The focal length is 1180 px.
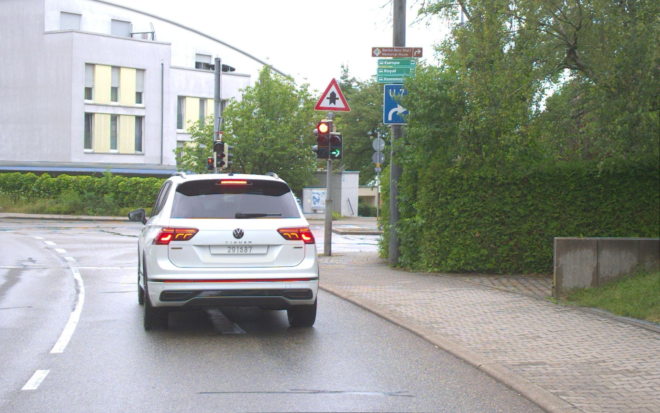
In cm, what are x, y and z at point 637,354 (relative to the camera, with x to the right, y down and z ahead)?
(271, 132, 1033)

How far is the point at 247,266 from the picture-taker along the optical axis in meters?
11.5

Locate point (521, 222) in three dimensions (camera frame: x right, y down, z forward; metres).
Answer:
(3.23, 0.34, 19.64)

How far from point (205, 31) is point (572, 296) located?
65.4m

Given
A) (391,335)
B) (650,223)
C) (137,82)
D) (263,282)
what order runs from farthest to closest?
(137,82)
(650,223)
(391,335)
(263,282)

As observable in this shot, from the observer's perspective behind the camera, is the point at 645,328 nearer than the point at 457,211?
Yes

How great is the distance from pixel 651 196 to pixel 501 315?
6562 mm

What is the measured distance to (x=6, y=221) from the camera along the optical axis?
48.5 m

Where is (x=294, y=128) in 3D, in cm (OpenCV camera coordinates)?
(-149, -328, 5306)

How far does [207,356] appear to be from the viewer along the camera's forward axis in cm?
1069

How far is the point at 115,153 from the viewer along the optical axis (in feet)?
224

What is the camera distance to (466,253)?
19.9 metres

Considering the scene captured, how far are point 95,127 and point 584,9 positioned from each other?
50.4m

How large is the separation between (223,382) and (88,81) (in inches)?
2322

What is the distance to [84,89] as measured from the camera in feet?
217

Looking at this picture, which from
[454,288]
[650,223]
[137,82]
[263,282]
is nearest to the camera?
[263,282]

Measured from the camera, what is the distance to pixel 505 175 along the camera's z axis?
64.7 ft

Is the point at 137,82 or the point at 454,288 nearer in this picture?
the point at 454,288

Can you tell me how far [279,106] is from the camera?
54.7 m

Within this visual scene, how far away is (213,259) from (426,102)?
9882 mm

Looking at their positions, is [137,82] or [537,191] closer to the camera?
[537,191]

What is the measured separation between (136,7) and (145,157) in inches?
376

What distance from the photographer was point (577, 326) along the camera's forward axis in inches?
480
